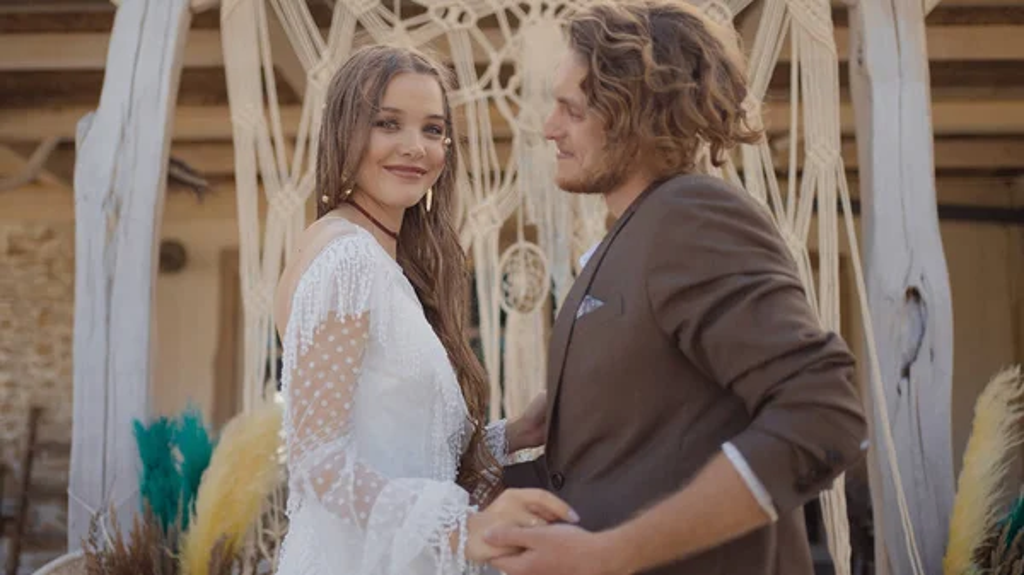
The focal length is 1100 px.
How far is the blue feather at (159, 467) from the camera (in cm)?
301.0
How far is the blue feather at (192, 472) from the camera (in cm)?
301.8
